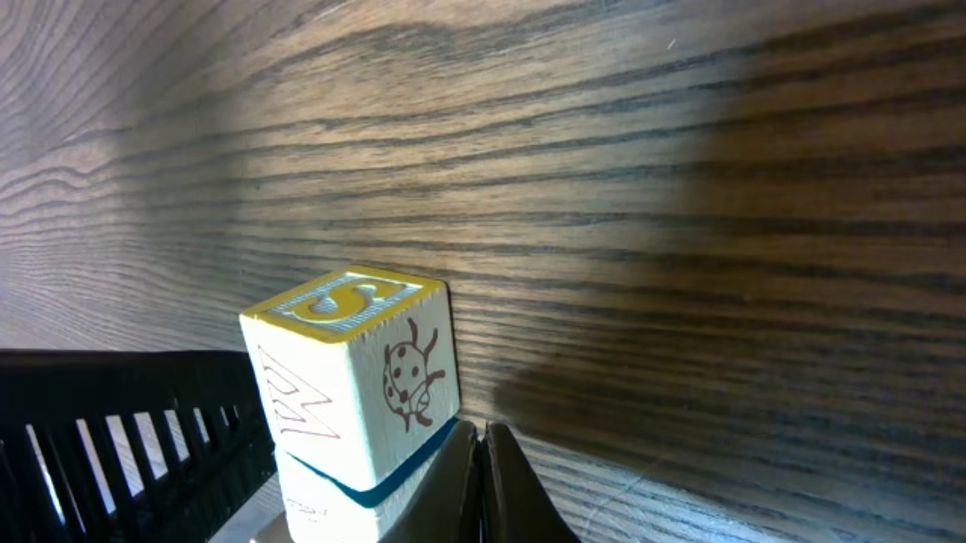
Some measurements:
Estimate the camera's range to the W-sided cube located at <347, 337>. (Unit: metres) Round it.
Approx. 0.08 m
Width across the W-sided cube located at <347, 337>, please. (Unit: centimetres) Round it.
Approx. 4 cm
